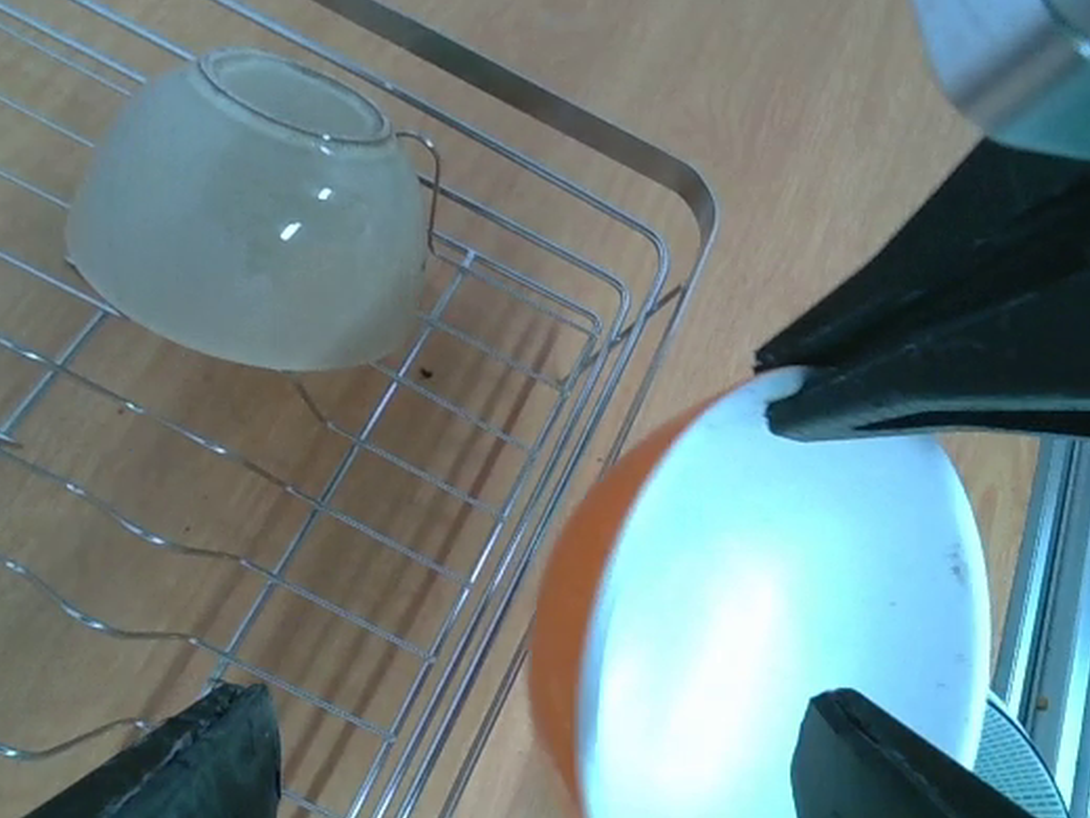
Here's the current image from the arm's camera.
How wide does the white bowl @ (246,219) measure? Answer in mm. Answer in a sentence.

The width of the white bowl @ (246,219) is 100 mm.

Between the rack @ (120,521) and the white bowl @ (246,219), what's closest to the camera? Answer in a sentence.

In the comparison between the rack @ (120,521) and the white bowl @ (246,219), the closer to the camera is the white bowl.

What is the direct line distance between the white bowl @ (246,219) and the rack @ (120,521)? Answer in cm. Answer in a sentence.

The estimated distance from the rack @ (120,521) to the white bowl @ (246,219) is 14.4 cm.

